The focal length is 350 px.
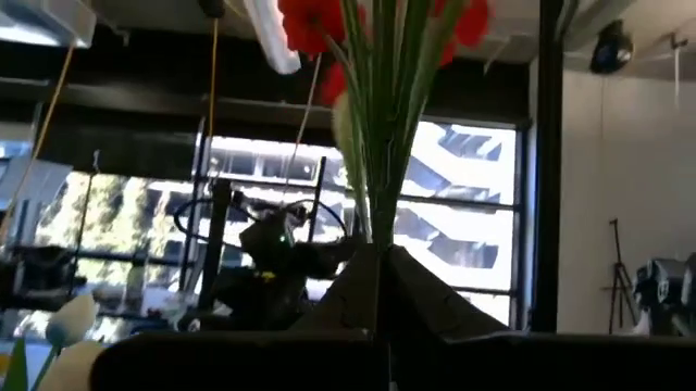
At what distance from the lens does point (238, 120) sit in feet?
10.806

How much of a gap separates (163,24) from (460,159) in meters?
3.045

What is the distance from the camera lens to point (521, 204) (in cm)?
333.0

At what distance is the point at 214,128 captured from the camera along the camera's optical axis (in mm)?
3289

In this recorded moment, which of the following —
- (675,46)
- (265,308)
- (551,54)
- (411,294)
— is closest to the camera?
(411,294)

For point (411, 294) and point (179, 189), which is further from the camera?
point (179, 189)

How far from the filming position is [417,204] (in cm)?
337.7

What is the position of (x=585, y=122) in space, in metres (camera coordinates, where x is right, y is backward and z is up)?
(2.115, -3.154, 0.696)

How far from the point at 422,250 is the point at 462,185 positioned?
738mm

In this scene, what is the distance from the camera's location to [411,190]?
133.07 inches

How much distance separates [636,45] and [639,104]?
1.790ft

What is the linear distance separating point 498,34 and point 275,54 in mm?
1961

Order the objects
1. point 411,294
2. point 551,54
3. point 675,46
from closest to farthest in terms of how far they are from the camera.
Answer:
point 411,294
point 551,54
point 675,46

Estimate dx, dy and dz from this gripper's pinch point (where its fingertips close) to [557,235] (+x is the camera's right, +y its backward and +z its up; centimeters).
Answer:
(36.4, -52.6, -4.6)

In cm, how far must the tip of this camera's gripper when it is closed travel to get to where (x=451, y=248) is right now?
339.2

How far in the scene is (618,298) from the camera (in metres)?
3.004

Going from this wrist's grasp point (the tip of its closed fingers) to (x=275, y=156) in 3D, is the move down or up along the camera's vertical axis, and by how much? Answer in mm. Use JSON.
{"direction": "up", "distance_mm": 414}

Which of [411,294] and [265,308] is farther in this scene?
[265,308]

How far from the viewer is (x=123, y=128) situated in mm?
3248

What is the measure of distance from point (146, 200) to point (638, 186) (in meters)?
4.468

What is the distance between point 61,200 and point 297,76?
2.413m

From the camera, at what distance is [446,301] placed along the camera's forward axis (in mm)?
68

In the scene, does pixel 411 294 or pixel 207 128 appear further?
pixel 207 128

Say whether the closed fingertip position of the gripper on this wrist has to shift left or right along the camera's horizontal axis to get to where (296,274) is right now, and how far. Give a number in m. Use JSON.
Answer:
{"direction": "left", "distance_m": 0.086}

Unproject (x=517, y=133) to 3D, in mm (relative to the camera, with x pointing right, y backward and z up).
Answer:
(1608, -3407, 643)

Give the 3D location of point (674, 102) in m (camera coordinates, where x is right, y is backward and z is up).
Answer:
(2.953, -3.188, 0.883)

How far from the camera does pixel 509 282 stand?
3291 mm
